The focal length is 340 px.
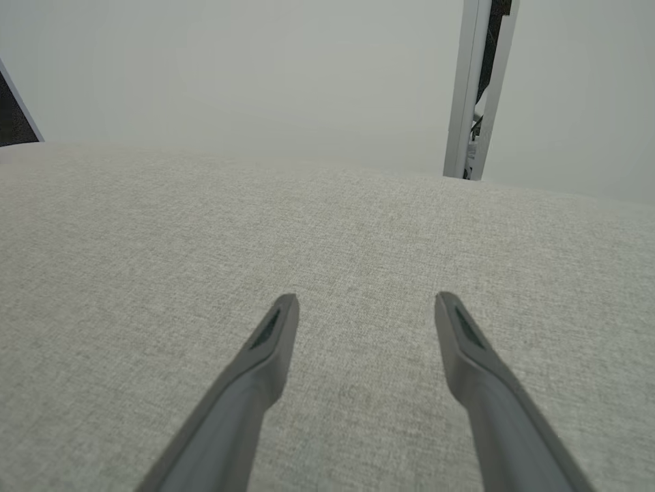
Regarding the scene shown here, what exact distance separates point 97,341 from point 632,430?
207 mm

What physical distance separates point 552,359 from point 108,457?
16.2 centimetres

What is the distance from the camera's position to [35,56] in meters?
0.760

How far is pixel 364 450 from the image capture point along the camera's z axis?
101mm

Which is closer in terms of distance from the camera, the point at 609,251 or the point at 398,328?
the point at 398,328

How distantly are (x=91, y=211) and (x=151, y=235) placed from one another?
7.1cm

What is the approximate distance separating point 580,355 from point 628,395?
20 millimetres

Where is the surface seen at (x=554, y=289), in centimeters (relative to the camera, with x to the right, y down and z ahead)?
(11.2, 2.1, 15.4)

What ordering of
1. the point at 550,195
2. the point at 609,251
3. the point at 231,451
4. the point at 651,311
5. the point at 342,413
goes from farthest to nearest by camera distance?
the point at 550,195 > the point at 609,251 > the point at 651,311 > the point at 342,413 > the point at 231,451

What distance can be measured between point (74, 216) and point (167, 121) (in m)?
0.543

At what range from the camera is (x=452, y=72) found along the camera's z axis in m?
0.484

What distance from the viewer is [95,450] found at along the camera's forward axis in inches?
4.34

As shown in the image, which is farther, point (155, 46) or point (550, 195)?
point (155, 46)

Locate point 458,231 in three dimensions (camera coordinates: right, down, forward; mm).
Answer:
(81, -9, 202)

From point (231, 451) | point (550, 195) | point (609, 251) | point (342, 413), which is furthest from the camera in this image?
point (550, 195)

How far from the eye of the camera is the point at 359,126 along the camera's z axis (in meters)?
0.575

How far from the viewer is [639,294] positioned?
147mm

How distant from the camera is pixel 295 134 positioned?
62.8 cm

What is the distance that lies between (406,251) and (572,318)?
8.7 centimetres

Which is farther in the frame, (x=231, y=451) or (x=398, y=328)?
(x=398, y=328)

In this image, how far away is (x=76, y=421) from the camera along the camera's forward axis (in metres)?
0.119

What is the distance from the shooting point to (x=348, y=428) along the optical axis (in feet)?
0.353

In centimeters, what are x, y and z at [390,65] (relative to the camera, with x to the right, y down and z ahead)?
(9.5, -26.7, 51.1)
